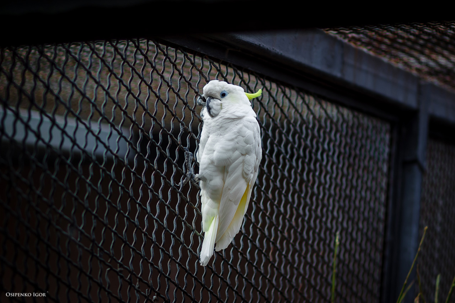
The white cockatoo @ (226, 162) and point (356, 79) are 62.7 centimetres apart.
The white cockatoo is at a depth of 102.3 centimetres.
For point (375, 12) versus point (356, 79), closer to the camera is point (375, 12).
